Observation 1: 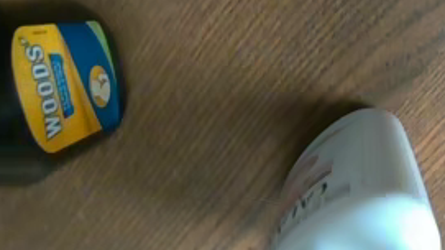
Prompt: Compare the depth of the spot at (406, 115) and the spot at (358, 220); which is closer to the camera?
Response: The spot at (358, 220)

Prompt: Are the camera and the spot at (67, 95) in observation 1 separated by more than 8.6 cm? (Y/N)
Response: Y

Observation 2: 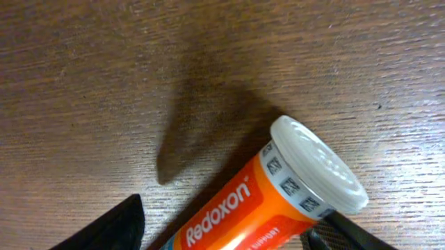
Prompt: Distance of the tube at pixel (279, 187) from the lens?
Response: 6.3 cm

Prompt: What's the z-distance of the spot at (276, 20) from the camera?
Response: 7.6 cm

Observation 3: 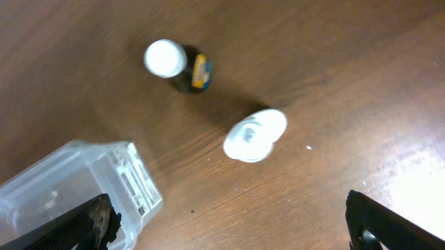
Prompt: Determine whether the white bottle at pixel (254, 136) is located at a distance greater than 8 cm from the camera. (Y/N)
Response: Y

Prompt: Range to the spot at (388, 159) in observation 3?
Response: 26.2 cm

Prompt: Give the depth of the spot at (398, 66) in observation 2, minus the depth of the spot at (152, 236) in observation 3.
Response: -26.2 cm

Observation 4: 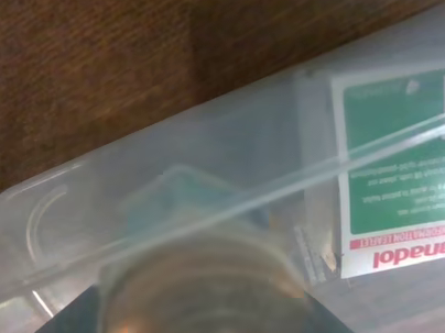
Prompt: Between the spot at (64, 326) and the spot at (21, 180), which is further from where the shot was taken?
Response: The spot at (21, 180)

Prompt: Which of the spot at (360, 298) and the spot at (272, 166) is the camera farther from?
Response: The spot at (360, 298)

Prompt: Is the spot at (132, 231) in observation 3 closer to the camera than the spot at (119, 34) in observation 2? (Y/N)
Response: N

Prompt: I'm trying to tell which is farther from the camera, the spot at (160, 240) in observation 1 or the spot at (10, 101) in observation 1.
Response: The spot at (160, 240) in observation 1

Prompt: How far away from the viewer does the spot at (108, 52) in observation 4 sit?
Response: 9.6 cm

